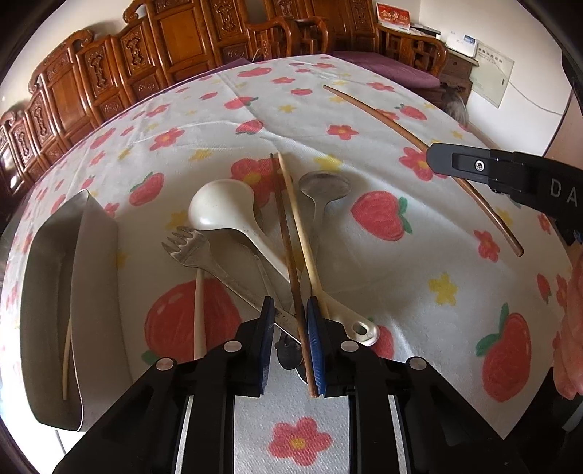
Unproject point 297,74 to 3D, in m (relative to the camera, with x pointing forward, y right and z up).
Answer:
(0.353, 0.012, 0.350)

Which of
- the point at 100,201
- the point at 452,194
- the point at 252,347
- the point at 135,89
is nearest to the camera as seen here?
the point at 252,347

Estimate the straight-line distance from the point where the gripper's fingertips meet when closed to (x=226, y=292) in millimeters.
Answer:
45

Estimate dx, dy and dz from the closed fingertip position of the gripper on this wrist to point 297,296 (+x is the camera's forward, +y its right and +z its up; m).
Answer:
(0.001, 0.004, 0.006)

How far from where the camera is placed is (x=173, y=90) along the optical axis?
39.8 cm

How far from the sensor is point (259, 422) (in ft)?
0.333

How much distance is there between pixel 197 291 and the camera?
0.144 metres

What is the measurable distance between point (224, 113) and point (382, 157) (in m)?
0.228

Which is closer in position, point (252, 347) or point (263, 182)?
point (252, 347)

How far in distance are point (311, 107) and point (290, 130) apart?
0.070 m

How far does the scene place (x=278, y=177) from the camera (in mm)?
194

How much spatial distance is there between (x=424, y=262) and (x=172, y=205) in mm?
222

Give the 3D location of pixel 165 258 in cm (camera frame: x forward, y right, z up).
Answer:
(16.0, -10.1, -0.9)

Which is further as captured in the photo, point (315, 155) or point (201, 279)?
point (315, 155)

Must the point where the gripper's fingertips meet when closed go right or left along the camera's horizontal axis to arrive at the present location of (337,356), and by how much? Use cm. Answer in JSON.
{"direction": "right", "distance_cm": 1.7}

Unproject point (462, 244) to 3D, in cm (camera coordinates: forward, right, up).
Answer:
(15.0, 14.6, 0.3)

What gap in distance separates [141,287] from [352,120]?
291 mm

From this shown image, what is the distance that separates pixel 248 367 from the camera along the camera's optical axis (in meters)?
0.071

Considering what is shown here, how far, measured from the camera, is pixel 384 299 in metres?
0.135

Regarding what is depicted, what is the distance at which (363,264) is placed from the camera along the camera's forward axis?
0.148 m

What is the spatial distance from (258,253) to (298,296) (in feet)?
0.148

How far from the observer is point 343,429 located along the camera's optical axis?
0.096 m

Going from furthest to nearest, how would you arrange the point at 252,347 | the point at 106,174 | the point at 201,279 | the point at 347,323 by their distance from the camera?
the point at 106,174, the point at 201,279, the point at 347,323, the point at 252,347

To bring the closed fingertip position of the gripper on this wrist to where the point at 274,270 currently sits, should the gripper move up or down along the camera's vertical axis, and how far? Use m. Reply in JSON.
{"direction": "up", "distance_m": 0.020}

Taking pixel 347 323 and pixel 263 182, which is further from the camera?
pixel 263 182

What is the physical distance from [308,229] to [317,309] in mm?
74

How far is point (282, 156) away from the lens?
209 mm
